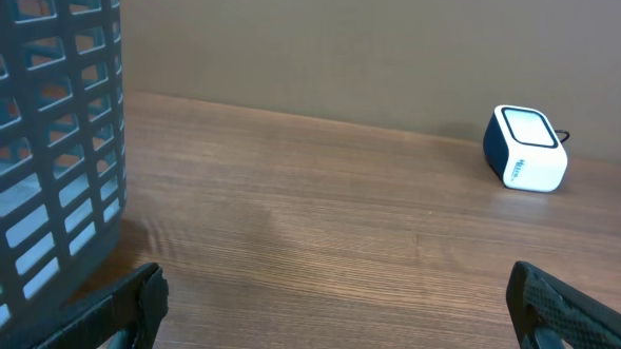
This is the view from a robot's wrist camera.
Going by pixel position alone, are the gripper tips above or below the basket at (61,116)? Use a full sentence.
The gripper tips appear below the basket at (61,116) in the image.
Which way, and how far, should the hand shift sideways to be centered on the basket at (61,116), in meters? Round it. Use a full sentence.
Lining my fingers up with the basket at (61,116) takes a sideways move of 0.16 m left.
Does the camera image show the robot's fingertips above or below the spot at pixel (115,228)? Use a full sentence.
In the camera image, the robot's fingertips are below the spot at pixel (115,228).
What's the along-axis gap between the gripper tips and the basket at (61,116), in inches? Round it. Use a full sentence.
Along where the gripper points, the separation between its tips and the basket at (61,116) is 4 in.
